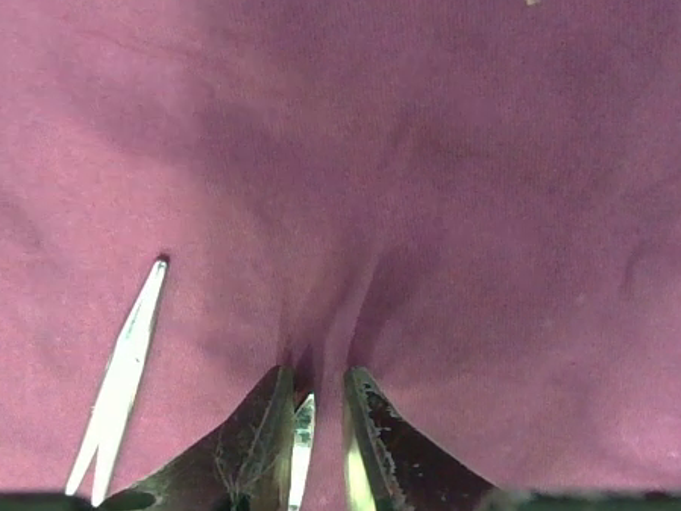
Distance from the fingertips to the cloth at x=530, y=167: 6.5 cm.
